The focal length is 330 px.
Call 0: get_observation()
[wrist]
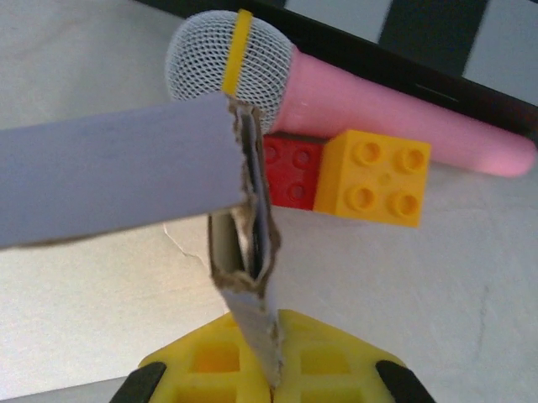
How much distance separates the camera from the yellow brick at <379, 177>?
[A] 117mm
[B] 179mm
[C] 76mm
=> [A]
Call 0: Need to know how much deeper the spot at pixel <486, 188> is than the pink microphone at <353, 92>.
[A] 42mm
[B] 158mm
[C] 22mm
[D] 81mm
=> [A]
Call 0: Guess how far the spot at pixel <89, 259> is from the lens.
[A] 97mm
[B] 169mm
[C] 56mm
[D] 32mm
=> [B]
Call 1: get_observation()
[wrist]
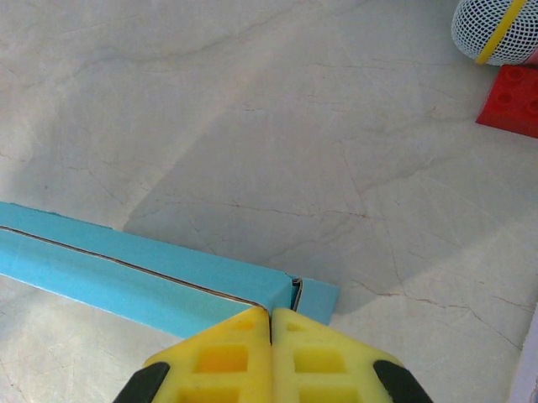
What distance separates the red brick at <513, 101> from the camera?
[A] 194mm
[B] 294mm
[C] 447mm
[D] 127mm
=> [A]
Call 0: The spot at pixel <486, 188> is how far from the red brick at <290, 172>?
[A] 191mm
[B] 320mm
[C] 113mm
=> [C]
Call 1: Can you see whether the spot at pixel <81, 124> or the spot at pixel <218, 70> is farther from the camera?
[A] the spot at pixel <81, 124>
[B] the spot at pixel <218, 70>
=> [A]
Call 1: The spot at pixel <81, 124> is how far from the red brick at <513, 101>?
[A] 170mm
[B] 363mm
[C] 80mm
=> [B]
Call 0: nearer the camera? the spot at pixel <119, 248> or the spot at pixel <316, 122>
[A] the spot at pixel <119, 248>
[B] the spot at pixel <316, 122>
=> [B]
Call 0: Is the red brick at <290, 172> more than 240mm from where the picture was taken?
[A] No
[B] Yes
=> [A]
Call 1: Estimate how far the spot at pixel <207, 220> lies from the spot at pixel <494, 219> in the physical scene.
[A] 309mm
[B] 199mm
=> [B]
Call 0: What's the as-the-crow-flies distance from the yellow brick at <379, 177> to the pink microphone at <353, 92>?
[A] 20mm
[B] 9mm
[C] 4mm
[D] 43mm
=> [D]
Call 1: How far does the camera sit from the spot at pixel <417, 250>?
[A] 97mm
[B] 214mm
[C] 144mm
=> [B]
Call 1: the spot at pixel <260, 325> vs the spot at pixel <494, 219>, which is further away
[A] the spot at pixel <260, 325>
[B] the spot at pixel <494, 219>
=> [B]
